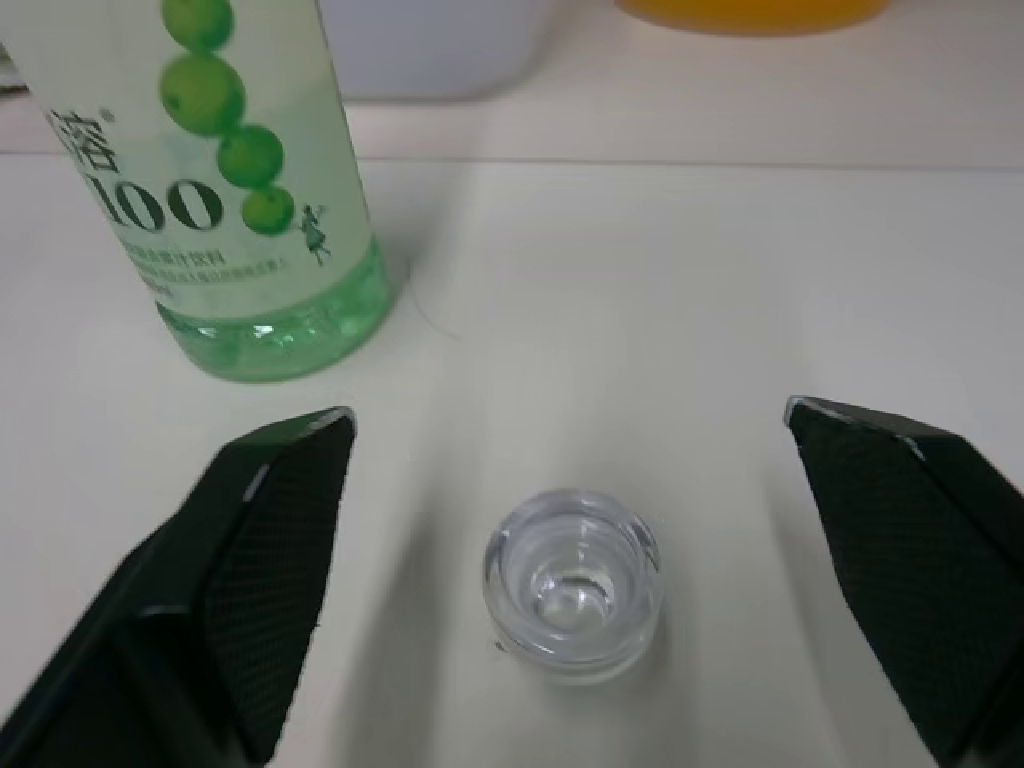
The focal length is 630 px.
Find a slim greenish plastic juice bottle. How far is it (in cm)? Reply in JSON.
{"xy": [194, 111], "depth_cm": 12.1}
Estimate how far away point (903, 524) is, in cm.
7.3
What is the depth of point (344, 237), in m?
0.161
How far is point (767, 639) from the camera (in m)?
0.113
